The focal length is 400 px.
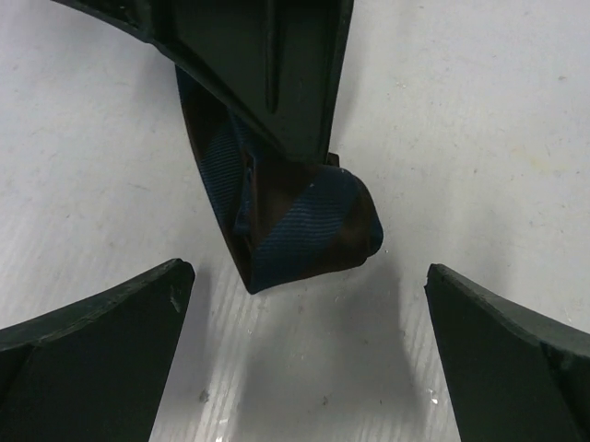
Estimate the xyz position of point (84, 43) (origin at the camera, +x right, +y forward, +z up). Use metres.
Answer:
(-0.103, 0.203, 0.087)

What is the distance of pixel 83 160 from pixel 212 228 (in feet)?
0.223

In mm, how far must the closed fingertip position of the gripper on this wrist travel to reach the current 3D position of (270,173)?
39

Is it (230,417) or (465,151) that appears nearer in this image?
(230,417)

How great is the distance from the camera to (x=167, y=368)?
132 mm

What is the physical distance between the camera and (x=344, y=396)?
16.4 centimetres

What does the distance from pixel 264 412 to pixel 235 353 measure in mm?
26

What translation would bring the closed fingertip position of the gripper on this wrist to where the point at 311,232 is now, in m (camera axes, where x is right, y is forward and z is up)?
(0.001, -0.005, 0.015)

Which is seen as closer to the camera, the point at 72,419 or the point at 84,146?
the point at 72,419

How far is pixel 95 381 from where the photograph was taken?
0.092m

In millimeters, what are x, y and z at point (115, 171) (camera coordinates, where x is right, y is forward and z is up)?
(-81, 187, 22)

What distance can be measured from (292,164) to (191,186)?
0.187 ft

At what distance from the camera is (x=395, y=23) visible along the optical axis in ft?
0.681

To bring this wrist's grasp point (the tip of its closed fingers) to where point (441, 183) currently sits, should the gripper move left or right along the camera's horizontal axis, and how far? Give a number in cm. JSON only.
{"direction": "right", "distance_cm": 6.5}

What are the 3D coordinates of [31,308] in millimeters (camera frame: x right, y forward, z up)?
(-110, 172, -37)

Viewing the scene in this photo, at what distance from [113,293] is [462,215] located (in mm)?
149

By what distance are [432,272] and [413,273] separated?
0.114 ft

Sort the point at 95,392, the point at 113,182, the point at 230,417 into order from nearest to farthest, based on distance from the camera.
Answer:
the point at 95,392
the point at 230,417
the point at 113,182

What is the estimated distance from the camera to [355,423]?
16.1 cm

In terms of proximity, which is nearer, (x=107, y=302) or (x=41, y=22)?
(x=107, y=302)

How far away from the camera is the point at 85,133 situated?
0.191 metres

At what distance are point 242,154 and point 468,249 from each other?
0.110m

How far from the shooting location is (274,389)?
165 mm

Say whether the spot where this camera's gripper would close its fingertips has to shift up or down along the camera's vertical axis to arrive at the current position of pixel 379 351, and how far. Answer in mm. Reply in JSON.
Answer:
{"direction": "down", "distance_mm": 37}

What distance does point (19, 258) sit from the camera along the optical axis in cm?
17.7

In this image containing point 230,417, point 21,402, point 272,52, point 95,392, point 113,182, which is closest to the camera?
point 21,402

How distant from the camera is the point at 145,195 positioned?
18.4cm
